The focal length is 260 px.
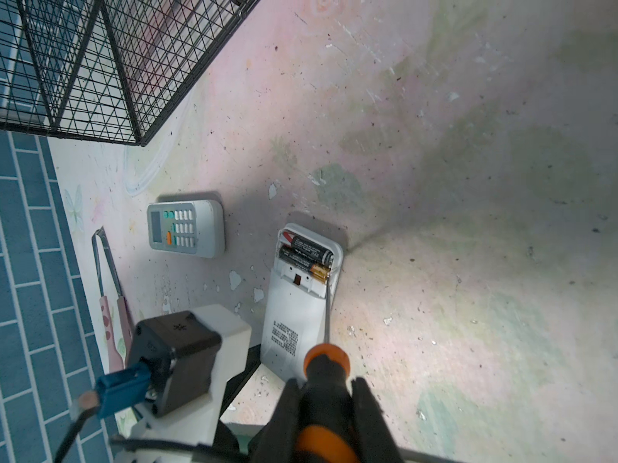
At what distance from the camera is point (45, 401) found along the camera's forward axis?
1.689ft

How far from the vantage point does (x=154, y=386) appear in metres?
0.112

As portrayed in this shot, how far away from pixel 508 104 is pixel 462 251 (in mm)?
75

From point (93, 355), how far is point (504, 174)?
78.2cm

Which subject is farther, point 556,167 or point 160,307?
point 160,307

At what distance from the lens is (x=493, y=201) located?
0.454ft

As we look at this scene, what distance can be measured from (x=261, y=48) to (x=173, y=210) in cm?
18.0

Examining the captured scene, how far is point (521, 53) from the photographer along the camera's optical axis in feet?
0.420

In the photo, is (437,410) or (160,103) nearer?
(437,410)

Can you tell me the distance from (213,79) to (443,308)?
0.908ft

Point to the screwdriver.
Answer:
[327, 361]

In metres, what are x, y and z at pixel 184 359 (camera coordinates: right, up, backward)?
(-0.051, -0.050, -0.109)

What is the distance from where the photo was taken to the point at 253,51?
9.20 inches

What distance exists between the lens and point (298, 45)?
0.675ft

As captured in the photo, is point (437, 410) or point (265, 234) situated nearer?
point (437, 410)

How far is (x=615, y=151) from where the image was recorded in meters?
0.110

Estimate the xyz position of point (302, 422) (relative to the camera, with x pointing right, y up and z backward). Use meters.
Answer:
(-0.001, -0.046, -0.065)

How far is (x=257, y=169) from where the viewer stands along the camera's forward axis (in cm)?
24.2
